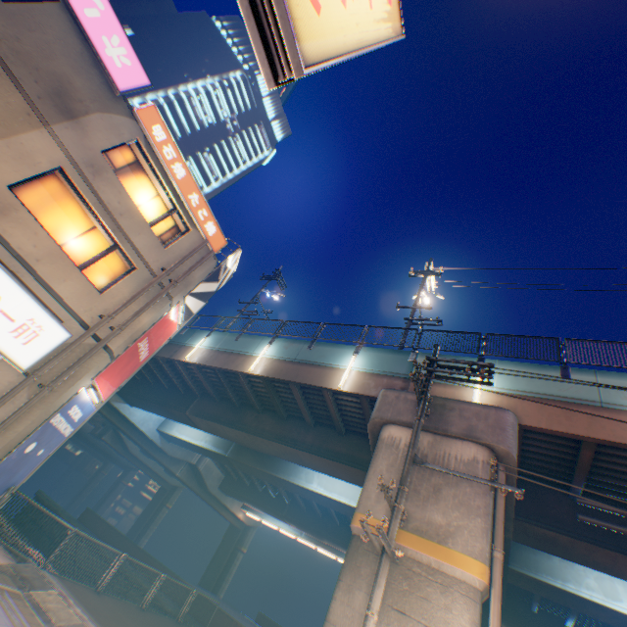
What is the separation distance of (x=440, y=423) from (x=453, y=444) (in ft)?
2.25

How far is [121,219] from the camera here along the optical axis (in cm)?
1110

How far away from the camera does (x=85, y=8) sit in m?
9.73

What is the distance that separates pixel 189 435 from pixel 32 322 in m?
19.5

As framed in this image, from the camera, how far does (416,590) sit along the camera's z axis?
703 cm

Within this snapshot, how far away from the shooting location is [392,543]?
6383 millimetres

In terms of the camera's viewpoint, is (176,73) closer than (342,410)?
No

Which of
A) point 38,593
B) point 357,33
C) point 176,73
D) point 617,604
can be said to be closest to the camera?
point 357,33

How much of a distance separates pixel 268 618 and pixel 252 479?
570 inches

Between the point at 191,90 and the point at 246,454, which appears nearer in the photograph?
the point at 246,454

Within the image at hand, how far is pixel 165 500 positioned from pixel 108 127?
51.4 metres

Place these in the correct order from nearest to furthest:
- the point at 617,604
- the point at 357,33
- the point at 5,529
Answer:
the point at 357,33 → the point at 5,529 → the point at 617,604

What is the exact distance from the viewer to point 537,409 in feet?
32.5

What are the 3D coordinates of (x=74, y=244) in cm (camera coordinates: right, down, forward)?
(-794, -230, 1043)

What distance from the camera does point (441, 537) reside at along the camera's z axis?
758 centimetres

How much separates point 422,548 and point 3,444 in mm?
11462

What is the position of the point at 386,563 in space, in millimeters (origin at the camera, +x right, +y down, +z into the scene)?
(1431, 4906, 6145)

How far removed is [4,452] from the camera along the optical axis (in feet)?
29.2

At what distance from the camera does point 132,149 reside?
39.0ft

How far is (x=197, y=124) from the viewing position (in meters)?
46.0

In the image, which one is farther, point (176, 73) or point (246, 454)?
point (176, 73)

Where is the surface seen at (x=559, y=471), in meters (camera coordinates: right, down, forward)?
(8.42, 5.41, 10.72)

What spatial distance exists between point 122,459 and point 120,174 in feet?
215
